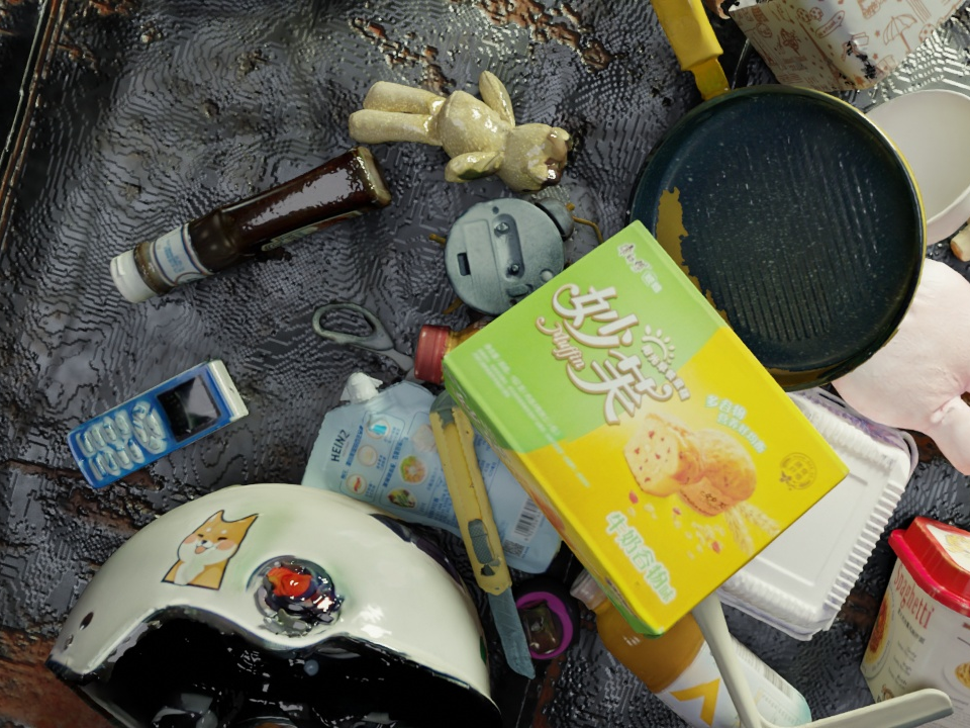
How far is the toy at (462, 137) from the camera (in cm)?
65.2
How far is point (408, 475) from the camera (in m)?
0.645
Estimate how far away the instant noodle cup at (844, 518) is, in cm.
65.8
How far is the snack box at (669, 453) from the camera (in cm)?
57.9
